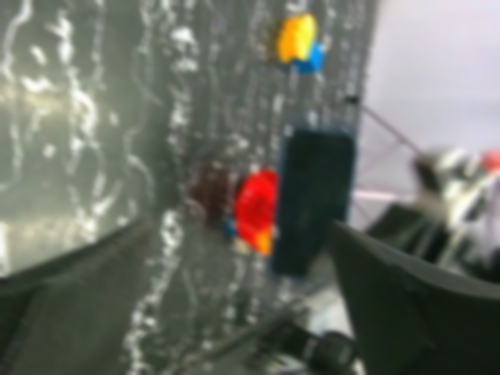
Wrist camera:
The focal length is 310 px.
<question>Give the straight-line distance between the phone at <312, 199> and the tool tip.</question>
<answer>approx 13.9 cm</answer>
